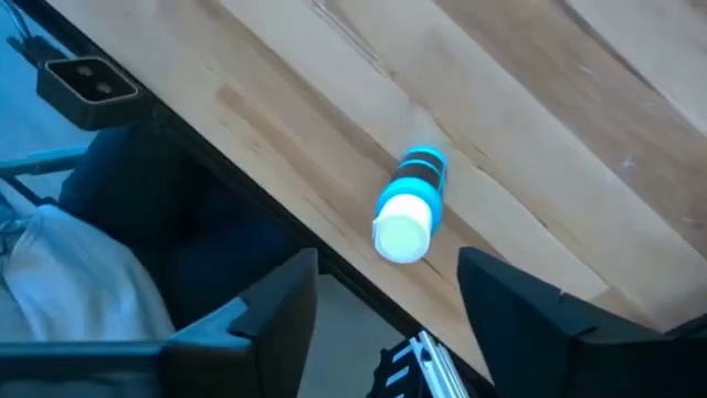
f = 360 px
Tell me whether the small blue bottle at (409, 207) is left or right of the end effector.
right
Give me the range from the camera to the small blue bottle at (409, 207). Report lengths in inches.
6.5 in
